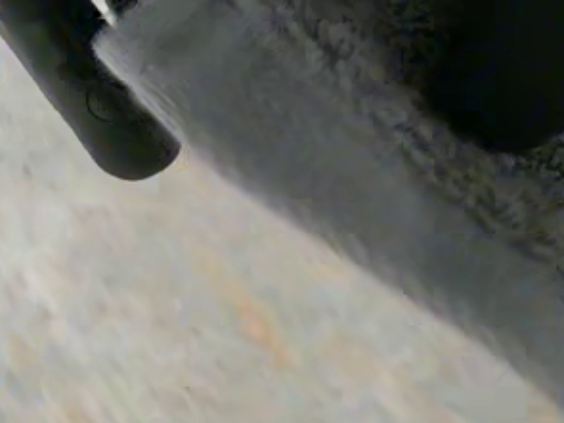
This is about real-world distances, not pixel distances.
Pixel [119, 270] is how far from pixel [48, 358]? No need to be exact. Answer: Best guess: 9 cm.
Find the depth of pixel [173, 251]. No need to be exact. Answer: 55 cm.
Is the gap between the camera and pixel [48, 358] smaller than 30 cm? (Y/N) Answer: N.
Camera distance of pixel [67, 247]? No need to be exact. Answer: Maybe 58 cm.
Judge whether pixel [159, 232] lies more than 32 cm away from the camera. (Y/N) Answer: Y.
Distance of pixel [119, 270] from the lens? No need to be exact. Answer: The camera is 56 cm from pixel [119, 270].
